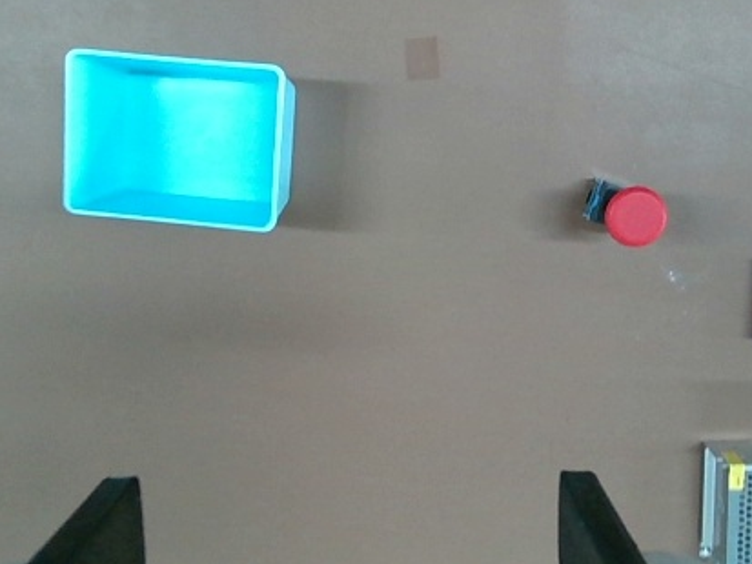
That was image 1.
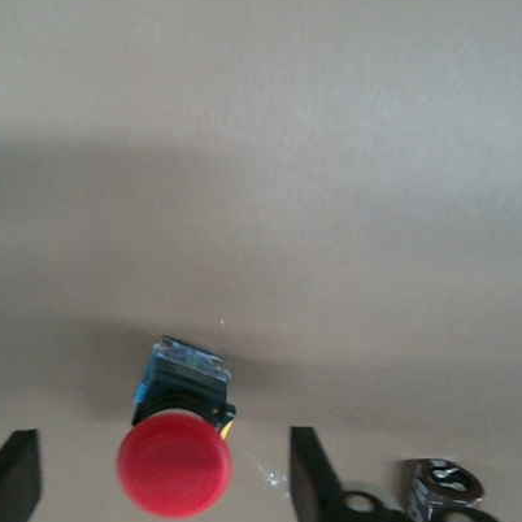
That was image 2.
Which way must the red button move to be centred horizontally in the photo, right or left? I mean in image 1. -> left
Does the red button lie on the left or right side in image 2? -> left
